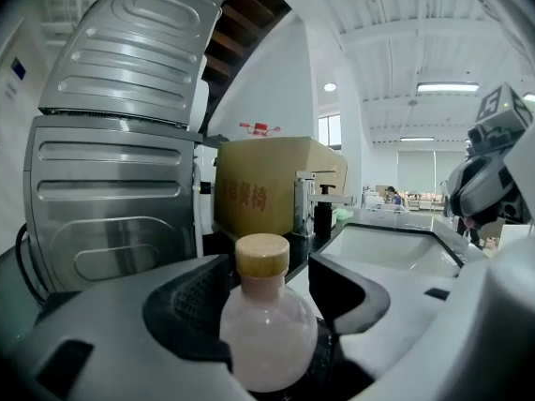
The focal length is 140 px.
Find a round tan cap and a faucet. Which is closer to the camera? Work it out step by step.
Round tan cap: pixel (263, 254), depth: about 8.1 cm
Faucet: pixel (304, 199), depth: about 35.3 cm
Depths: 8.1 < 35.3
Closer: round tan cap
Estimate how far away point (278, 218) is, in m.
0.481
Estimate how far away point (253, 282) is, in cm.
8.2
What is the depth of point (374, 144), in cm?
470.9
